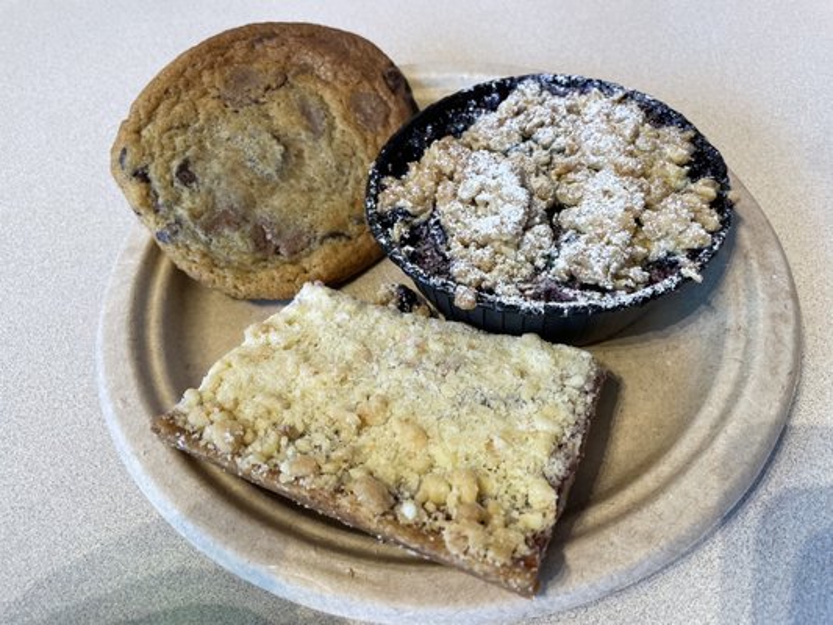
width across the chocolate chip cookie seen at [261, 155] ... 4 in
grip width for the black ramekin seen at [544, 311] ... 4 in
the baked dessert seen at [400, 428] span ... 4 in
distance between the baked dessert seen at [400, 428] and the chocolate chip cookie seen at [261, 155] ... 5 in
